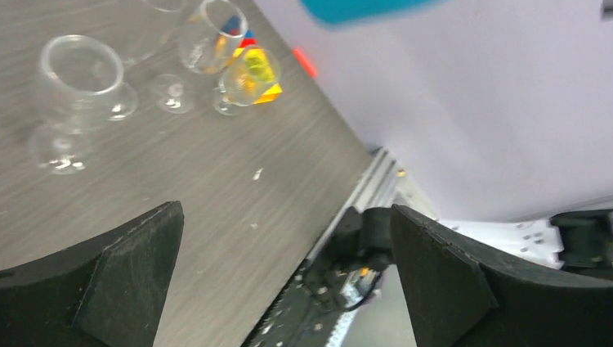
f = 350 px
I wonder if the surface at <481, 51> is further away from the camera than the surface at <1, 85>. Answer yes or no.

Yes.

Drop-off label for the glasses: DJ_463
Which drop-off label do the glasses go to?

The glasses go to DJ_463.

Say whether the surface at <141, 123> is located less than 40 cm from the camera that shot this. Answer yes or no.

No.

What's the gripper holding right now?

Nothing, it's empty.

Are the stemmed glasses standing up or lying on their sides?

The glasses are standing upright.

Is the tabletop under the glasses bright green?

No, it's greyish brown.

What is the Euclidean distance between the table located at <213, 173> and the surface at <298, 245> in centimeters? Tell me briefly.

The distance is about 18.2 cm.

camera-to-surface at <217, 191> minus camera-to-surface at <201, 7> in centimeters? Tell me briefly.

The gap is 12.9 cm.

